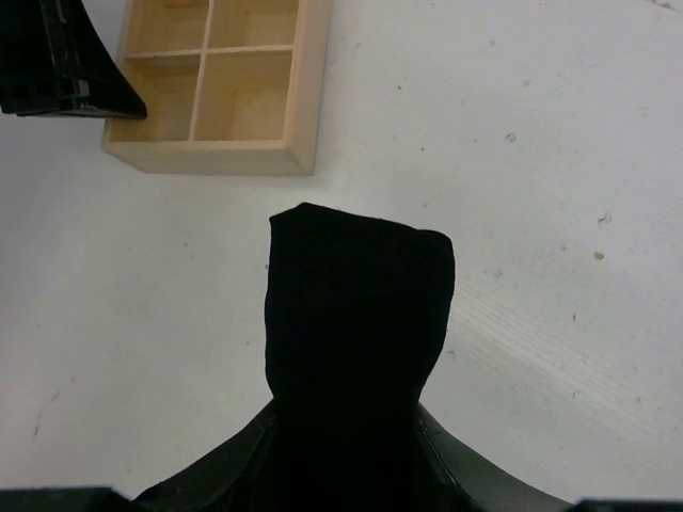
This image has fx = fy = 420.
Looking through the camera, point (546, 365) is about twenty-seven centimetres away.
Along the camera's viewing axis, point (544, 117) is twenty-nine centimetres out.
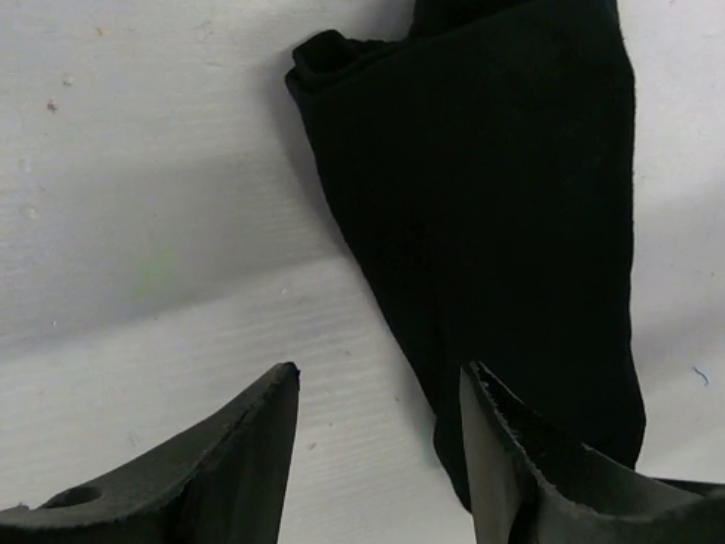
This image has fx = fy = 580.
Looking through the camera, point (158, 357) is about eighteen centimetres away.
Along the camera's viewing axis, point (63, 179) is fifteen centimetres out.
